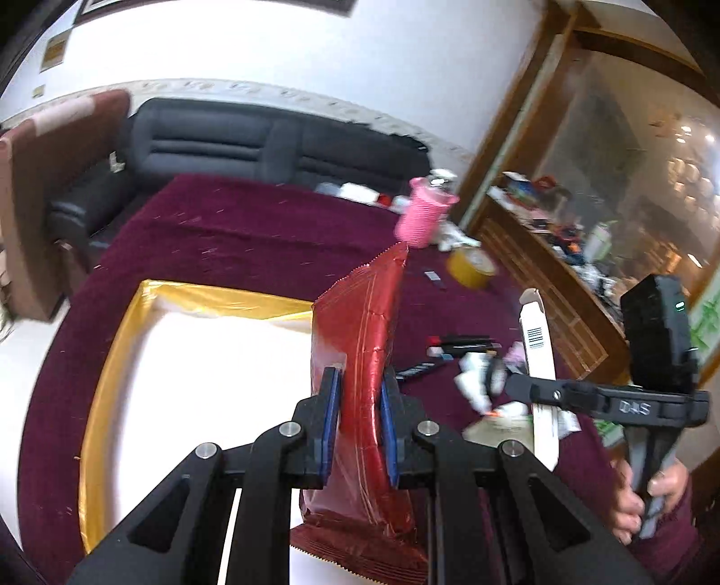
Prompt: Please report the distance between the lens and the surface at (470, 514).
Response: 0.045 m

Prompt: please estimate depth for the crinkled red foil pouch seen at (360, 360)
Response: 0.109 m

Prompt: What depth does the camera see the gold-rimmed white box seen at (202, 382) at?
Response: 0.231 m

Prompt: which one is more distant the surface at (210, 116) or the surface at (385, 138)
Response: the surface at (385, 138)

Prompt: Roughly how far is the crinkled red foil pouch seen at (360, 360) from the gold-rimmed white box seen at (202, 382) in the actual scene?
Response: 0.203 m

